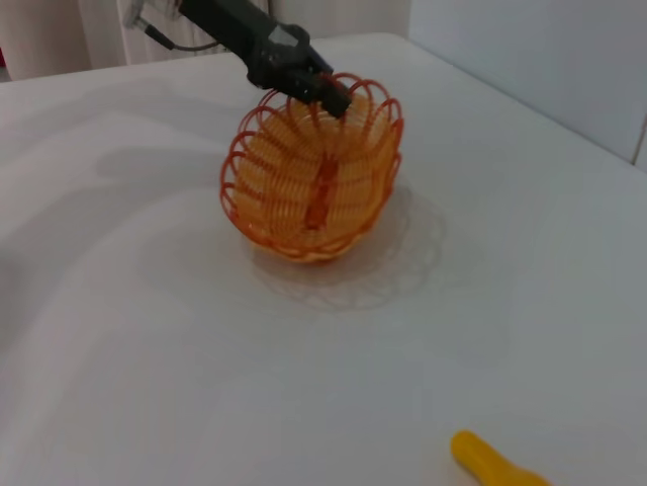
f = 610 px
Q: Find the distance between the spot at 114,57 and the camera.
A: 1.31 meters
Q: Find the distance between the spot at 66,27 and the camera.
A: 1.26 meters
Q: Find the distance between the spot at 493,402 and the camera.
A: 0.32 meters
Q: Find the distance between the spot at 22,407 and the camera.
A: 0.31 meters
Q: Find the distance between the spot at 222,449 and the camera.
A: 0.29 meters
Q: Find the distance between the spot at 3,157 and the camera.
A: 0.54 meters
